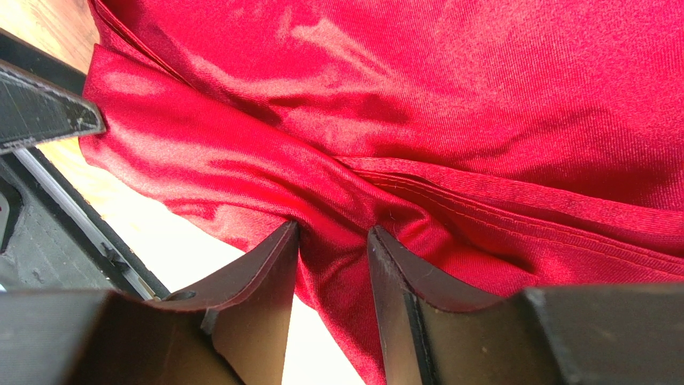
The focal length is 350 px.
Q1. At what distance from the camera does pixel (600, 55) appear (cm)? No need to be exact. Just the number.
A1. 11

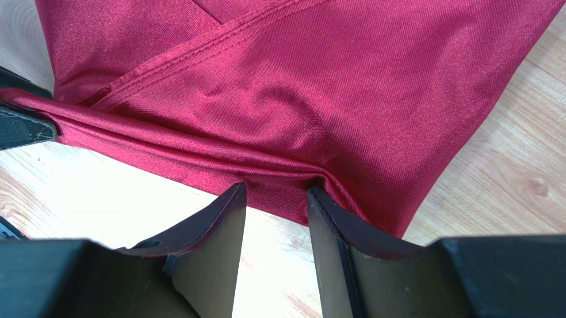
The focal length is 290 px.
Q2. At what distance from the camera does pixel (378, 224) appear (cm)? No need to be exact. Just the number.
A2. 14

